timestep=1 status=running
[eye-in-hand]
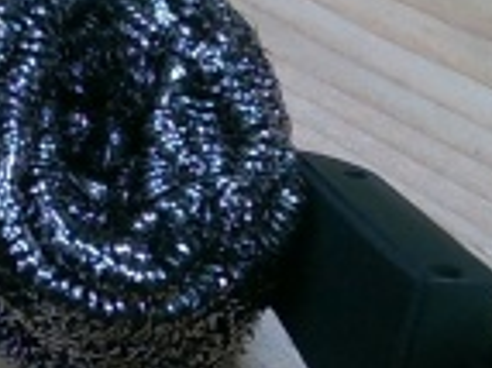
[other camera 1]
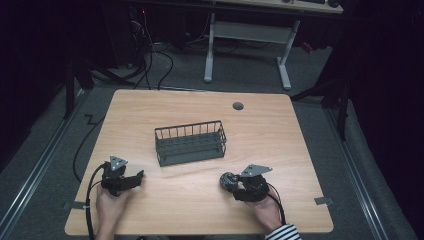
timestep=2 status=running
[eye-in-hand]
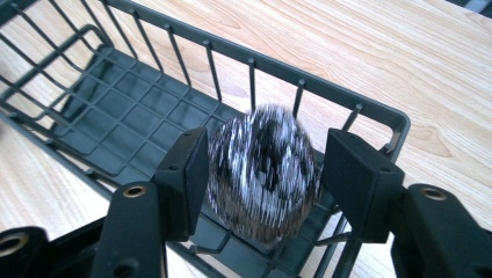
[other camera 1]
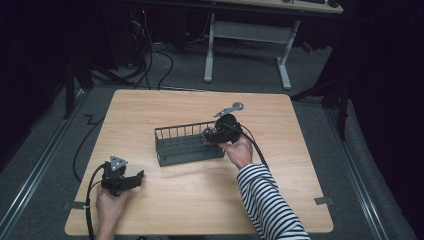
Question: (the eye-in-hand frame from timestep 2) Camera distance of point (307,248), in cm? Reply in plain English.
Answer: Point (307,248) sits 15 cm from the camera.

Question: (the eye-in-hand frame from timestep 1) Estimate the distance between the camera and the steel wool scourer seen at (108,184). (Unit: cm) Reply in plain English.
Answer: The photo places the steel wool scourer seen at (108,184) at a depth of 9 cm.

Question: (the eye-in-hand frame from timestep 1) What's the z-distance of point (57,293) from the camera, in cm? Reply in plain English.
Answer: Point (57,293) has a depth from the camera of 8 cm.

